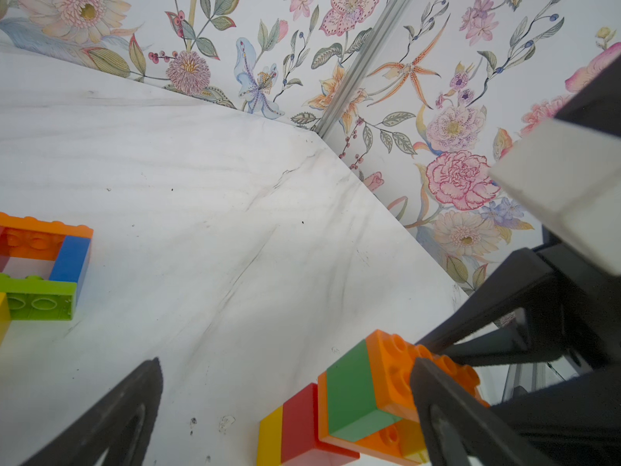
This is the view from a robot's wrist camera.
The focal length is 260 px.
Q: Which direction, left or right, should a viewer glance to move from the green brick at (357, 418) over to the orange brick at (0, 219) in this picture?
A: left
Q: Suppose a tracker confused the two and placed the orange brick at (0, 219) at the green brick at (357, 418)'s location. In the image, is its error toward the left or right?
A: right
Q: Cropping away the upper part of the picture bit by bit, which of the green brick at (357, 418) or the orange brick at (0, 219) is the last to remain?
A: the green brick
Q: If the orange brick at (0, 219) and the green brick at (357, 418) swapped places, would the orange brick at (0, 219) look smaller to the camera afterward?
A: no
